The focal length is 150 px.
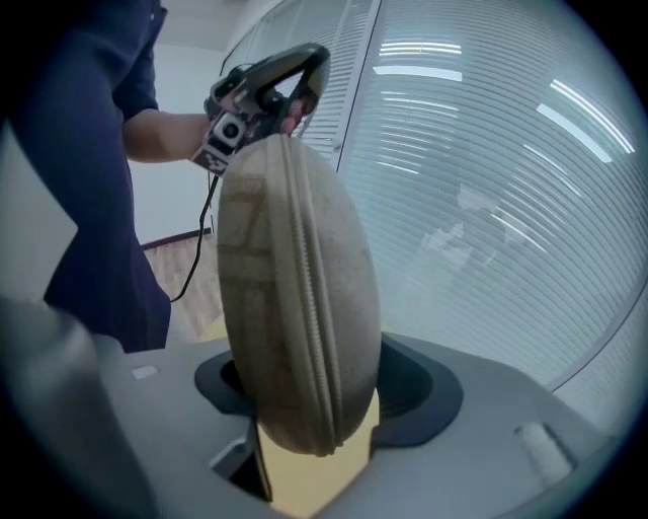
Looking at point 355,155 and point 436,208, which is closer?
point 436,208

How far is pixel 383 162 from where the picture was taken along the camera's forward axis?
37.1cm

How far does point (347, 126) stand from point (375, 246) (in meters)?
0.397

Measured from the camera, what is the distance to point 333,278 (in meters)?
0.065

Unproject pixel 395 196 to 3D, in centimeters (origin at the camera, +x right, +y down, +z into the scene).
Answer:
(19.1, -17.0, 38.0)

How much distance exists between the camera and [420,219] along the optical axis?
354mm

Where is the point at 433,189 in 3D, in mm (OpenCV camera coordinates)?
(266, -170, 310)

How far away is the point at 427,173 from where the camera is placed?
308 mm

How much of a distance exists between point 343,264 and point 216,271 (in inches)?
76.62

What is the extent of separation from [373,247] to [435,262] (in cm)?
18.9

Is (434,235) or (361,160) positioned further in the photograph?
(361,160)

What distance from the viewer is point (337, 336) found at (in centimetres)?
6.5

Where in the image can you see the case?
(294, 293)

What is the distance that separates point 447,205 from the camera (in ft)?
0.986

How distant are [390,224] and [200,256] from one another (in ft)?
7.171

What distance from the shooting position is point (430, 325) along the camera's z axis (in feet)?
1.306

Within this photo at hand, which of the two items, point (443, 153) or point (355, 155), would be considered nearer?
point (443, 153)

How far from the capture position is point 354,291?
67 millimetres
